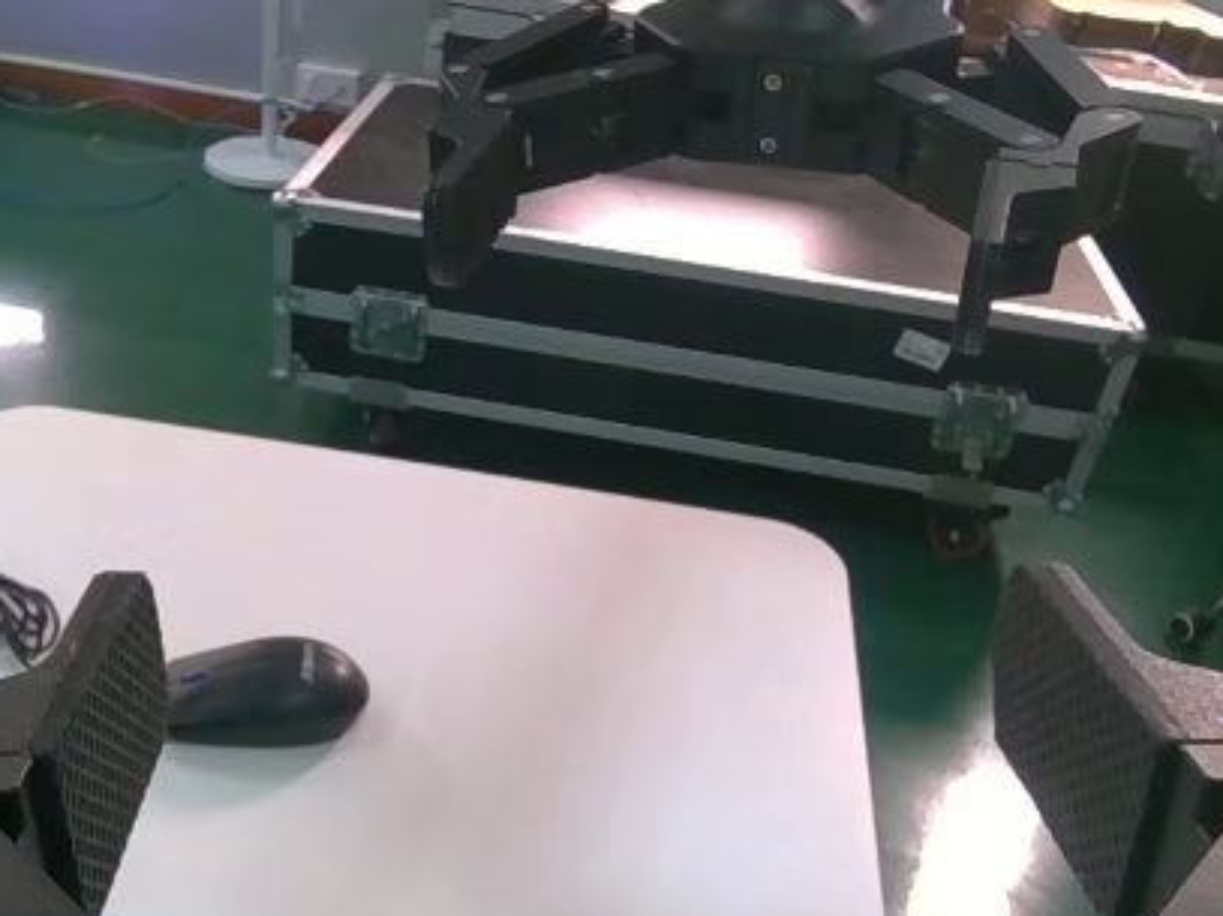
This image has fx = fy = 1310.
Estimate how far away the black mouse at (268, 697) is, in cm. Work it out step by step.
Real span ≈ 5.2 cm
Edge pixels: (268, 641), (268, 746)
Apparent span = 746 - 641 = 105 px
Distance = focal length · real span / apparent span = 1310 · 5.2 / 105 = 64.9 cm
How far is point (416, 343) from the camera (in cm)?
200.7
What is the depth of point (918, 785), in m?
1.76
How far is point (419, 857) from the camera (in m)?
0.60
